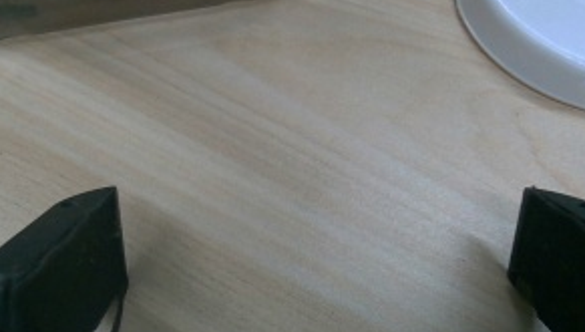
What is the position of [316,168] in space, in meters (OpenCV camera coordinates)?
(0.006, 0.001, 0.112)

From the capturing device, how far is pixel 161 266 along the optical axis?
0.326ft

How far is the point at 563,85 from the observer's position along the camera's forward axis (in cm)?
12.0

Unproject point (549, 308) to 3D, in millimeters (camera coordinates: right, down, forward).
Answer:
(45, 25, 78)

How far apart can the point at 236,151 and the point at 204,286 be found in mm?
35

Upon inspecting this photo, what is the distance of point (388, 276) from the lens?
10.0 cm

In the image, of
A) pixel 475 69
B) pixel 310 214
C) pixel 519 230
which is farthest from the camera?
pixel 475 69

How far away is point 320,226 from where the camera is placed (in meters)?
0.105

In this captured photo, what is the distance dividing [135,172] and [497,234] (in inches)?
3.55

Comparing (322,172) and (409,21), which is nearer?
(322,172)

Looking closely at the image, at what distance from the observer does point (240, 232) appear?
10.4 cm

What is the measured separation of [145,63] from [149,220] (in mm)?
50

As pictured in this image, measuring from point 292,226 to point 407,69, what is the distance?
59mm

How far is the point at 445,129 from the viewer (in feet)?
0.389

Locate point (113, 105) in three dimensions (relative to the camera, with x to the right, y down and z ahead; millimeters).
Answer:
(-50, -17, 120)

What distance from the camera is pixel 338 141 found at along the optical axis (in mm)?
116

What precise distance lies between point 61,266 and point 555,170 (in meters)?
0.114

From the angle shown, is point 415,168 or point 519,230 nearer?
point 519,230

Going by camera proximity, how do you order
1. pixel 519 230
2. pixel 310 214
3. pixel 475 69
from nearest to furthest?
1. pixel 519 230
2. pixel 310 214
3. pixel 475 69

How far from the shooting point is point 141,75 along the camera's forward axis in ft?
0.411

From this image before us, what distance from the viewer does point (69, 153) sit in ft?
0.369

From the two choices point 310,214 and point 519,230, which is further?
point 310,214

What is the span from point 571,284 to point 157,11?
0.421ft
